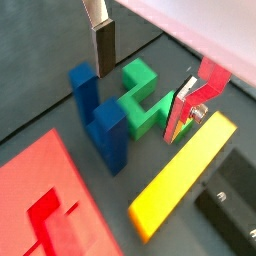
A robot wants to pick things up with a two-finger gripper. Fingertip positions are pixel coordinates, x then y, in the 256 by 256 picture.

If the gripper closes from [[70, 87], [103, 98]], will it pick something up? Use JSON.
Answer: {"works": true}

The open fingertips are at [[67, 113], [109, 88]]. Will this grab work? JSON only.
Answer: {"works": true}

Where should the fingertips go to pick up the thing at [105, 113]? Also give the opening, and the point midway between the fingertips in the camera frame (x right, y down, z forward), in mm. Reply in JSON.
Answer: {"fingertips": [[72, 118], [111, 90]], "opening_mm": 68, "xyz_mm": [-48, -28, 235]}

